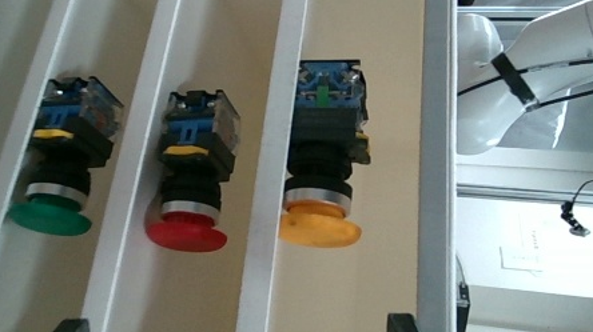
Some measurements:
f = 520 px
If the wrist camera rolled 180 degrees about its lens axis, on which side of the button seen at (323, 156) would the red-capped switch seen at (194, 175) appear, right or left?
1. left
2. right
2

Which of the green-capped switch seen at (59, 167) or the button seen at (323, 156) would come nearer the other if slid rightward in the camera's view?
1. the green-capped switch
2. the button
1

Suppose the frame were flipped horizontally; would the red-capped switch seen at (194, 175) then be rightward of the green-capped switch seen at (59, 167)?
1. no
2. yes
1

